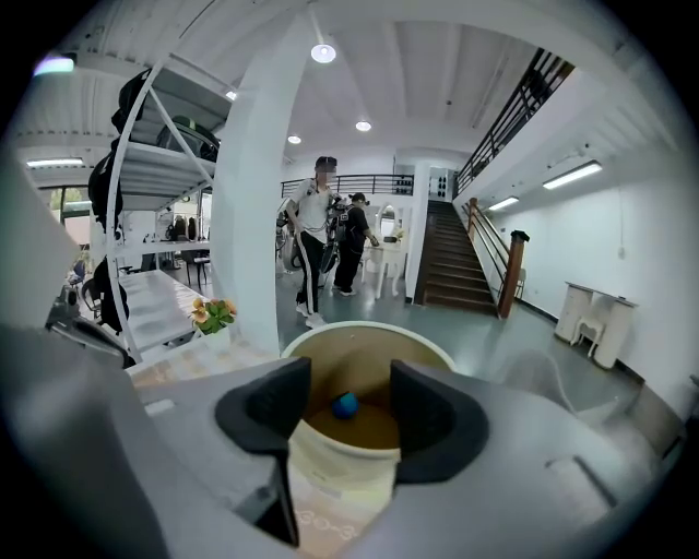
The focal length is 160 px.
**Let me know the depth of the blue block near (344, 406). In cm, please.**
22 cm.

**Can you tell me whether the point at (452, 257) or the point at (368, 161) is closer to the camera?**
The point at (452, 257).

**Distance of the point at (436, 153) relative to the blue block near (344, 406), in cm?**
605 cm.

